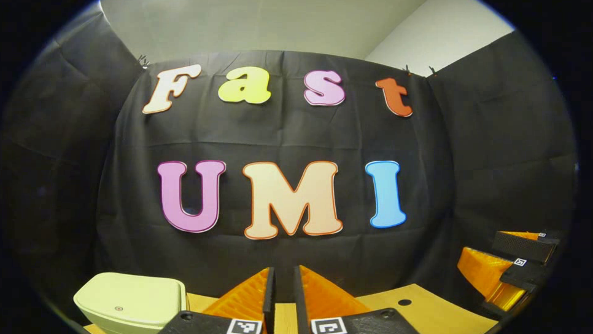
Query: i need the depth for pixel (229, 81)
Use centimeters.
Result: 76.2 centimetres
Query: Pixel (393, 278) — depth? Use centimeters.
Result: 56.5 centimetres
Query: What depth does the camera see pixel (169, 294) at? Use centimeters.
Result: 22.7 centimetres
Query: Is pixel (246, 242) nearer to the camera than pixel (317, 83), or the other way round?
Result: pixel (246, 242)
